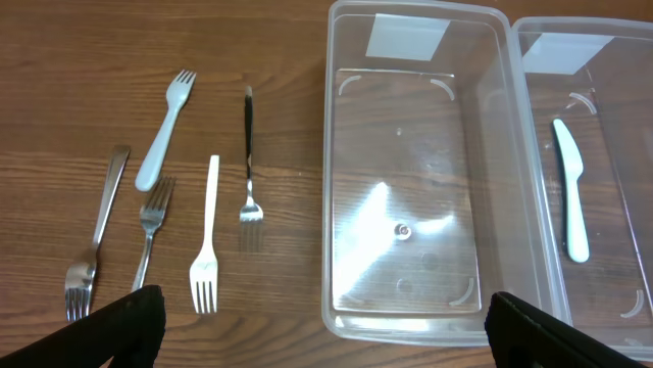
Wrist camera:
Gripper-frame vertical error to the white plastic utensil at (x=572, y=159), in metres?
Go 0.073m down.

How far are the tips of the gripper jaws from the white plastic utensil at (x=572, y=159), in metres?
Around 0.421m, I'd say.

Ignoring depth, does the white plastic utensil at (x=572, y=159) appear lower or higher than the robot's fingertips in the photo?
In the photo, the white plastic utensil at (x=572, y=159) appears higher than the robot's fingertips.

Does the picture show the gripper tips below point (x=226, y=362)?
No.

